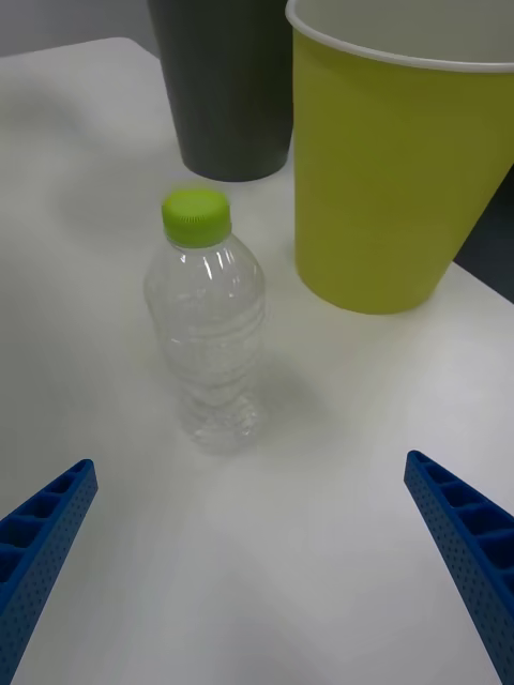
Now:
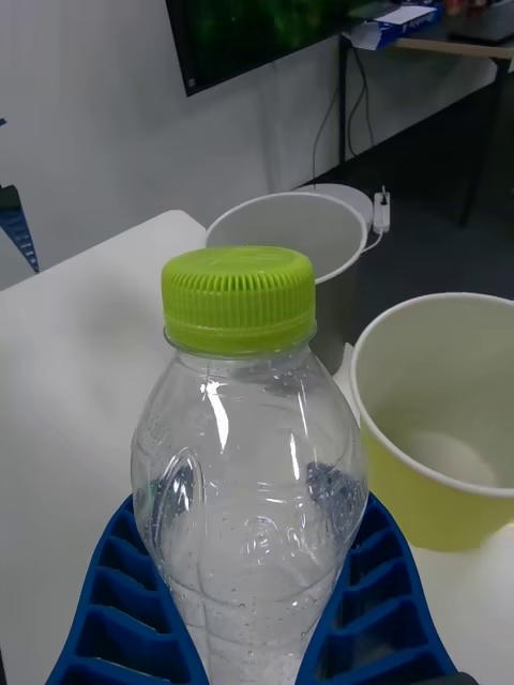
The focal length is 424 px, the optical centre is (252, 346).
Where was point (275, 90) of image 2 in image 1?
out of view
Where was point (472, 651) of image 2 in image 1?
[390, 391]
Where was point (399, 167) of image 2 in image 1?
hidden
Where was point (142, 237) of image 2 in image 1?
[79, 52]
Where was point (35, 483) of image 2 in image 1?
out of view
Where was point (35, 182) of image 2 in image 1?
out of view
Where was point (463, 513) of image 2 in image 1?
[404, 163]
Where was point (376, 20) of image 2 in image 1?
out of view
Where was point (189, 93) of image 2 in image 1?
out of view
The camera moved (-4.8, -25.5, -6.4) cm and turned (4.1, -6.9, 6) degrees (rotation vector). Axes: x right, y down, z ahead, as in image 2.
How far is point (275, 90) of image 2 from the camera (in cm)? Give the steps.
In image 1: out of view, so can't triangulate
Depth by eye ≈ 210.1 cm
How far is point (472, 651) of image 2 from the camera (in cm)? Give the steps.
In image 1: (390, 391)
Lens distortion: too large to triangulate
Depth by eye ≈ 41.6 cm
